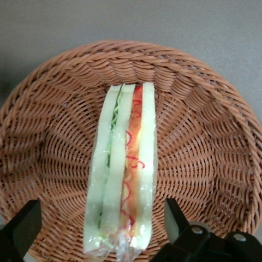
The estimated depth of the point at (61, 74) from the camera is 20.0 centimeters.
The estimated depth of the point at (249, 167) from the camera is 20.5 centimeters.
The estimated depth of the sandwich at pixel (123, 174) from the camera is 16.3 centimeters.
The estimated depth of the basket at pixel (211, 98) from the camera is 19.5 centimeters.
The estimated depth of the point at (175, 83) from the camera is 20.7 centimeters.
The estimated depth of the point at (224, 75) from the camera is 23.4 centimeters.
